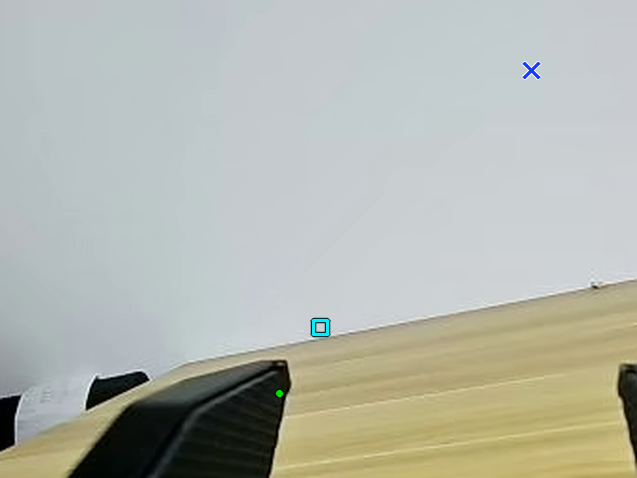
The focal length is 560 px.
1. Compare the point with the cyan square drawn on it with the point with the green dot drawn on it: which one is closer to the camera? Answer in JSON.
{"result": "point with the green dot drawn on it"}
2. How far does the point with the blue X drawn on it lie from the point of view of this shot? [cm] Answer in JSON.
{"result_cm": 75.4}
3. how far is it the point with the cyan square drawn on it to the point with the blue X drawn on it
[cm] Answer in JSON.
{"result_cm": 49.4}
